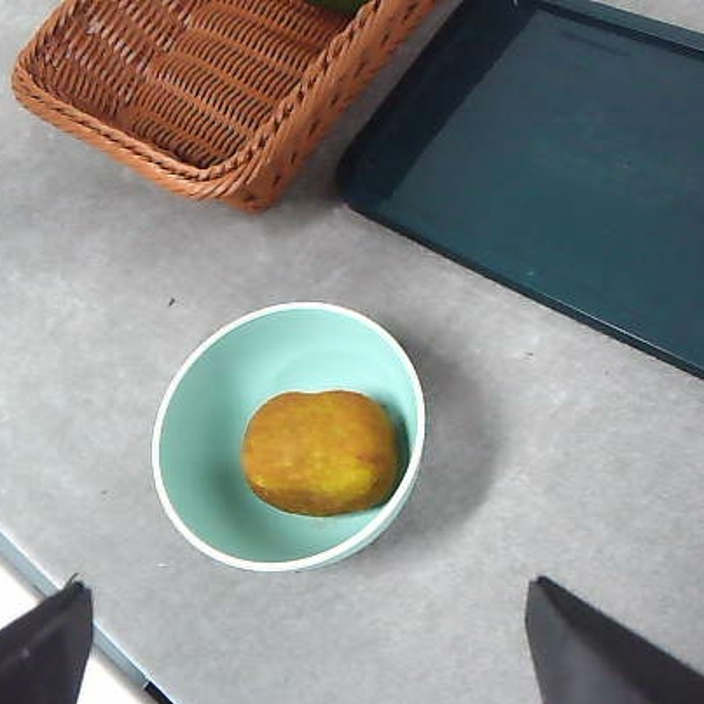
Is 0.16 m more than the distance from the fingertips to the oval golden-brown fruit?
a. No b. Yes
a

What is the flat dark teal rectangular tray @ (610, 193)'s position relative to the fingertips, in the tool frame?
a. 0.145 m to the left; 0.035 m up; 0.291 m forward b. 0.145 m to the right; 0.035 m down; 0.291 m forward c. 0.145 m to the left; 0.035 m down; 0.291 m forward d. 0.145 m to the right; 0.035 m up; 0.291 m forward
d

